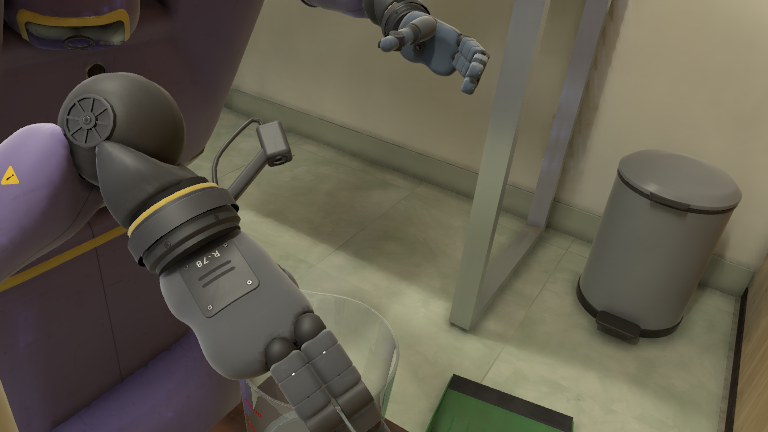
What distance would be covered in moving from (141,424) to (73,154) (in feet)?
1.907

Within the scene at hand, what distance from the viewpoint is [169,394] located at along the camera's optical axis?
0.824m

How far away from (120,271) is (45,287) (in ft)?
0.328

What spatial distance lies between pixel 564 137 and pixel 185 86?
1094mm

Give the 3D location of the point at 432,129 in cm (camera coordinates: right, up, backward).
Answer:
(15.1, 27.0, -178.7)

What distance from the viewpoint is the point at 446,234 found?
5.308 ft

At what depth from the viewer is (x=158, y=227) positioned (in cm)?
31.0

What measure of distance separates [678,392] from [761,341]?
18.8 cm

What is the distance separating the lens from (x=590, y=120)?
4.977 ft

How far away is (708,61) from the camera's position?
1320 mm

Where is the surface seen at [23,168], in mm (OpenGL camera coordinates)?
(-202, 27, -321)

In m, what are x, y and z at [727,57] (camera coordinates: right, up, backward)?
(0.777, 0.359, -1.297)

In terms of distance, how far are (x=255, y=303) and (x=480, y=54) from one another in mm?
449

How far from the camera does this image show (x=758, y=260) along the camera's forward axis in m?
1.436

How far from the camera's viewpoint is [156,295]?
82.9 cm

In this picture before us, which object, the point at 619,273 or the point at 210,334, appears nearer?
the point at 210,334

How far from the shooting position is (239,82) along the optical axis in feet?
7.064

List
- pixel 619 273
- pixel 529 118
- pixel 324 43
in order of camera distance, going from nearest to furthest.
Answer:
pixel 619 273 < pixel 529 118 < pixel 324 43

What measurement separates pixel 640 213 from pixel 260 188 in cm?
105.9

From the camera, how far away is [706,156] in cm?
140.3

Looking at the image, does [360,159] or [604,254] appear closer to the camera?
[604,254]

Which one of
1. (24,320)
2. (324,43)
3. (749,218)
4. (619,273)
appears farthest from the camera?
(324,43)
